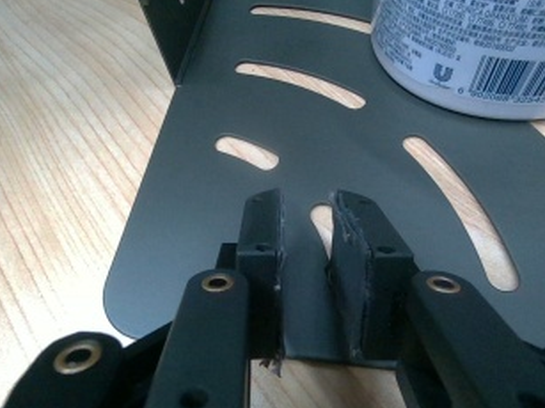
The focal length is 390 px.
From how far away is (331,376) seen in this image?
3.72 inches

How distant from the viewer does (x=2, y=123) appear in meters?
0.161

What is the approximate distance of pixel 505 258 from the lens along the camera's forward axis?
10.4 centimetres

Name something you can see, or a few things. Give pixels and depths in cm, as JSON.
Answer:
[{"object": "barcode", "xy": [526, 77], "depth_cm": 11.1}]

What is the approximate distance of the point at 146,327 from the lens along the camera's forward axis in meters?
0.103

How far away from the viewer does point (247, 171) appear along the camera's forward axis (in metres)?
0.130

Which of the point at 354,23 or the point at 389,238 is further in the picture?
the point at 354,23

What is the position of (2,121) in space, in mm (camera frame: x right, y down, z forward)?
(-114, -35, 161)

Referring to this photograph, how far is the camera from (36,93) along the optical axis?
168 mm

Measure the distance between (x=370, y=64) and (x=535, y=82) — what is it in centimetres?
5.7

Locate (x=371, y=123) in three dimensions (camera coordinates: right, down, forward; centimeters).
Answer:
(3.4, -2.8, 13.4)

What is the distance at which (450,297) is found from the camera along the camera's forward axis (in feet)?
0.203

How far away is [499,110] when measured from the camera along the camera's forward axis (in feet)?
0.399

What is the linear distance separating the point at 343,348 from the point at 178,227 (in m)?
0.061

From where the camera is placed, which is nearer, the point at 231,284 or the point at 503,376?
the point at 503,376

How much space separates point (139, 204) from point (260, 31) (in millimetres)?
95

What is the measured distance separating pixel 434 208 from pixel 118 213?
0.331ft
